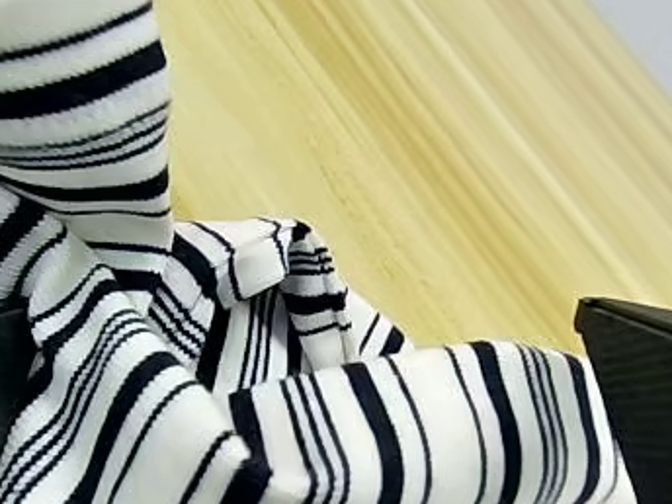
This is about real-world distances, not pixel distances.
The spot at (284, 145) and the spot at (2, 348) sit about 13.6 centimeters from each other.
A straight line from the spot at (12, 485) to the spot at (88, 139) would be 5.1 centimeters long.
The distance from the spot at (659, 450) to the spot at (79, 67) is 9.1 centimeters.
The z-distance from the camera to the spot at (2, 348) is 8.2 centimeters.
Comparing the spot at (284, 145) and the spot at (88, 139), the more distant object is the spot at (284, 145).
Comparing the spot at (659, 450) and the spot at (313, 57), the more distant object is the spot at (313, 57).
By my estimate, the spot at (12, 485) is 8.2 centimeters from the camera.
